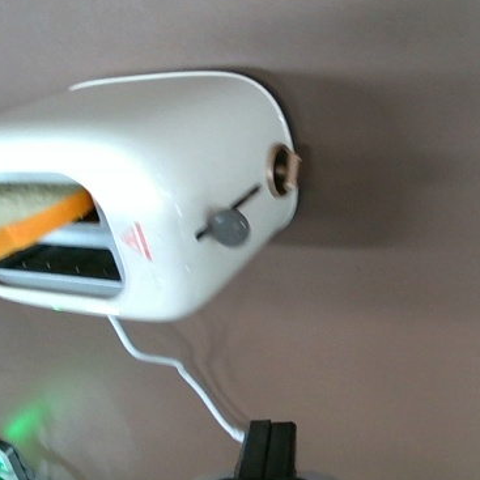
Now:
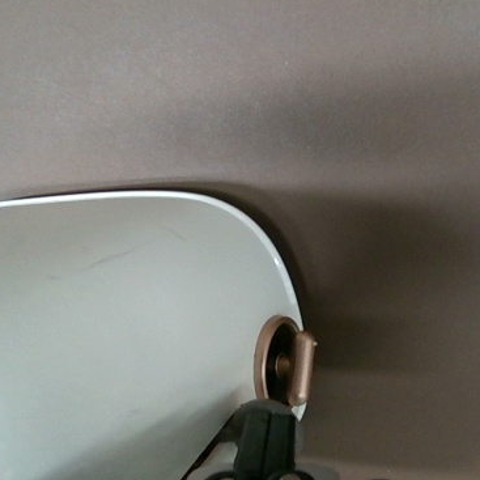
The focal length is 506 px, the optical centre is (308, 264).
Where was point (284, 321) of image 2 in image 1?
[281, 145]
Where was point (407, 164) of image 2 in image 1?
[354, 57]
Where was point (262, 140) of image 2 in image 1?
[272, 42]
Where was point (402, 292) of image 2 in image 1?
[352, 135]
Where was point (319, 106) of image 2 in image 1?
[305, 21]
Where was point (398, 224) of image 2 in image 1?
[349, 93]
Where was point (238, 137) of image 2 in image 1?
[258, 40]
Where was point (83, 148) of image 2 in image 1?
[158, 45]
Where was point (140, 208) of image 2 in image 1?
[198, 83]
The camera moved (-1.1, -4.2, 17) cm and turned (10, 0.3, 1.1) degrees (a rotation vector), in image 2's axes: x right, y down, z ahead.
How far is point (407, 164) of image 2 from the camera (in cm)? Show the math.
In image 1: (354, 57)
Lens distortion: small
With the camera's turn undone = (354, 57) rotated by (-10, -0.3, -1.1) degrees = (346, 153)
Shift in x = 346 − 407 = -61 px
Pixels from centre = 346 − 308 = 38 px
Depth = (focal length × move right − pixels from centre × move ahead) / shift = (506 × (-1.1) − 38 × 17) / (-61) = (-556.6 − 646) / (-61) = -1202.6 / (-61) = 19.7 cm
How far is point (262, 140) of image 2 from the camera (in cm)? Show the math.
In image 1: (272, 42)
Lens distortion: small
With the camera's turn undone = (272, 42) rotated by (-10, -0.3, -1.1) degrees = (268, 141)
Shift in x = 268 − 262 = 6 px, too small to triangulate
Depth by eye ≈ 21.6 cm
